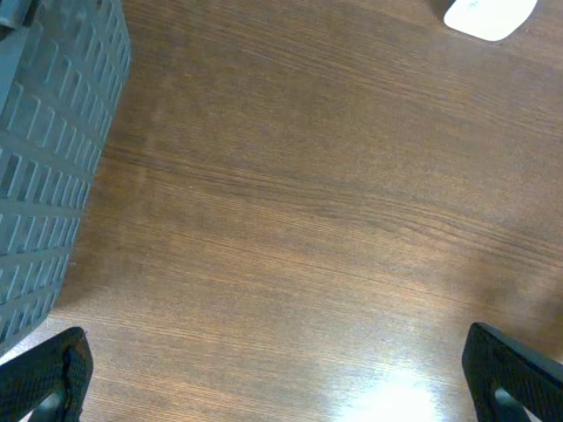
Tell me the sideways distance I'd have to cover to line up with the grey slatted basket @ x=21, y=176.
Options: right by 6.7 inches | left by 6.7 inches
left by 6.7 inches
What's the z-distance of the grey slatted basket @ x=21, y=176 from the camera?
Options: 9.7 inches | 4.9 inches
9.7 inches
